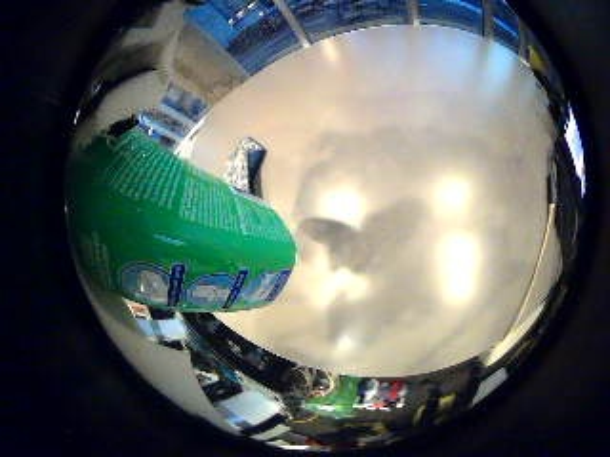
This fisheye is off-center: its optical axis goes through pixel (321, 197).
Q1. Find the depth of pixel 216,136.
(A) 19 inches
(B) 29 inches
A1. A

Q2. Between pixel 426,139 and pixel 227,178, what's the distance?
(A) 31 inches
(B) 4 inches
(C) 8 inches
(D) 16 inches
A2. D

Q3. Pixel 326,132 vs pixel 426,139: is the first one farther from the camera?
(A) No
(B) Yes
A3. B

Q4. What's the straight distance from pixel 315,107 over to pixel 319,73?
(A) 9 inches
(B) 6 inches
A4. B

